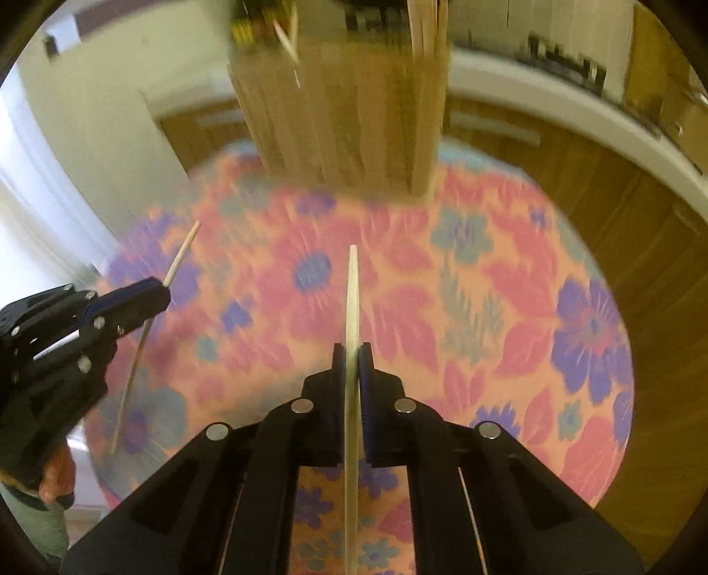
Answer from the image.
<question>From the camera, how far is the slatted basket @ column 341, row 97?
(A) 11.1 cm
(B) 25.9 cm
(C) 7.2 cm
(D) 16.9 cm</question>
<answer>D</answer>
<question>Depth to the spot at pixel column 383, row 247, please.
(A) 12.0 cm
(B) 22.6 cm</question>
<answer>B</answer>
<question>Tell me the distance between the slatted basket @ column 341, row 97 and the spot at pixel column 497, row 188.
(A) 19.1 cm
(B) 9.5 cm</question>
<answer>A</answer>
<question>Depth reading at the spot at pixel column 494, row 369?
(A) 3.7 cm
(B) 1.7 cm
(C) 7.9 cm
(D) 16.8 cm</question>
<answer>D</answer>
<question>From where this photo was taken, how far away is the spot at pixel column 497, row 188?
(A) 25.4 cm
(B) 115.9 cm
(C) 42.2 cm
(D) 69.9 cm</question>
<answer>A</answer>
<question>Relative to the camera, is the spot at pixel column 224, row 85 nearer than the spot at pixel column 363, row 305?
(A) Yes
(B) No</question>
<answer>B</answer>
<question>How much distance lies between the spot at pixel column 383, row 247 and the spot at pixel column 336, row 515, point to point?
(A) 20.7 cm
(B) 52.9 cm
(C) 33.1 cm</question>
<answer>A</answer>
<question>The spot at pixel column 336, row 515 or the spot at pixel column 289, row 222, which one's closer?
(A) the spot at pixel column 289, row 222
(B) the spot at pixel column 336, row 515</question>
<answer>B</answer>
